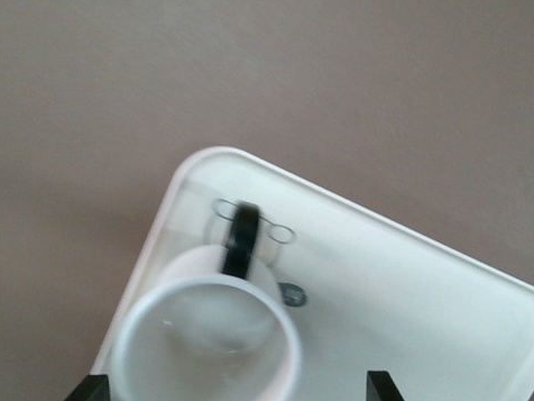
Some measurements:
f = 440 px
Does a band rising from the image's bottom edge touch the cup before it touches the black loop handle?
Yes
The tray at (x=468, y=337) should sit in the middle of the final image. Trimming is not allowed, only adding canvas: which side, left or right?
Right
